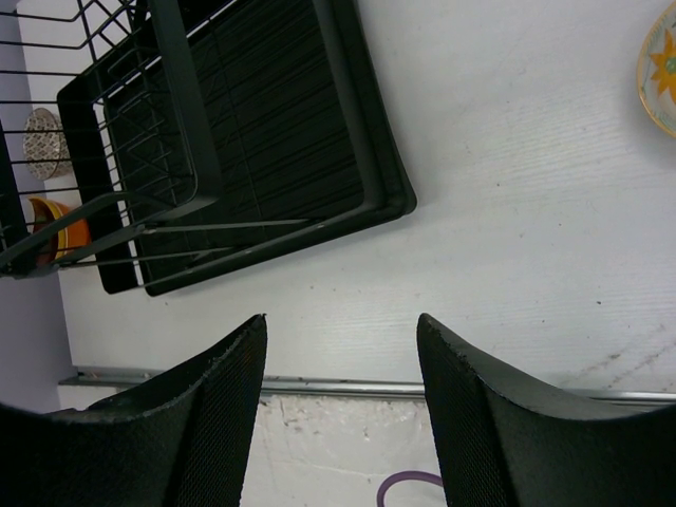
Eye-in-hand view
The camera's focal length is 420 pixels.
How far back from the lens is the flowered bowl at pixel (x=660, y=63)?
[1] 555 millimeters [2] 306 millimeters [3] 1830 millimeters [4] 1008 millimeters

2

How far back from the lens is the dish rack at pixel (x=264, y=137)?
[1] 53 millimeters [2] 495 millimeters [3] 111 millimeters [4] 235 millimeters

2

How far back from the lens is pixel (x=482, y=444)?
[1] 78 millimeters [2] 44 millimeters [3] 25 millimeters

1

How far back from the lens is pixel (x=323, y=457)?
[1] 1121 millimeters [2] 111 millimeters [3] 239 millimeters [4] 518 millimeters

4

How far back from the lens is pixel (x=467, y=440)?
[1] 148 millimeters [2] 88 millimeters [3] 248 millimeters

2

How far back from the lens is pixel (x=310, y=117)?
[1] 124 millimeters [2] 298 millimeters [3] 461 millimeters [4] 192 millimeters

3

